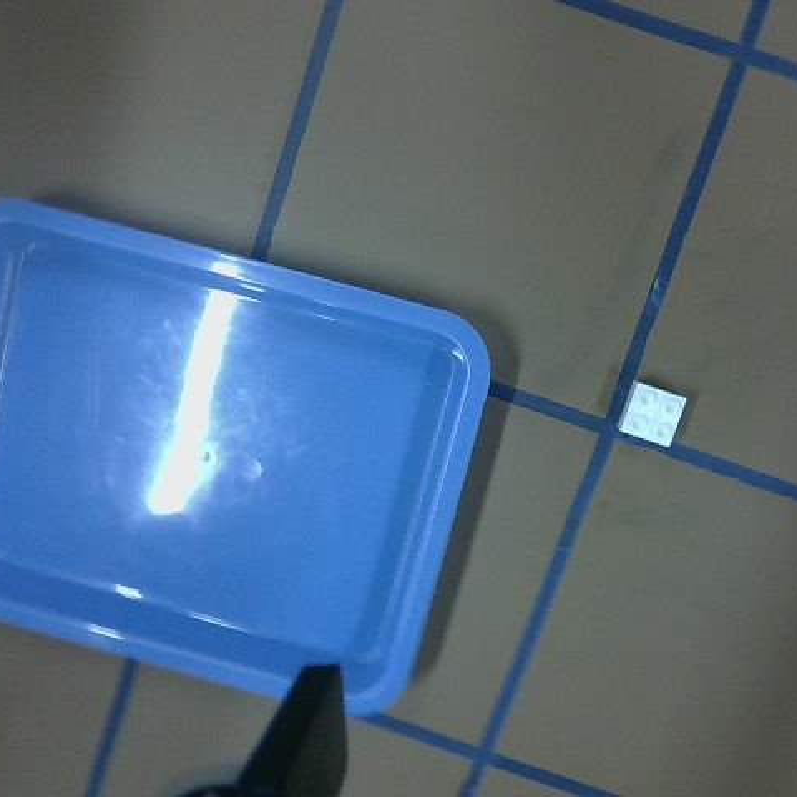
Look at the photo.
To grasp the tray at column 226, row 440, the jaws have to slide left.
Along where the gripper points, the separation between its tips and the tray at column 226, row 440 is 34 cm.
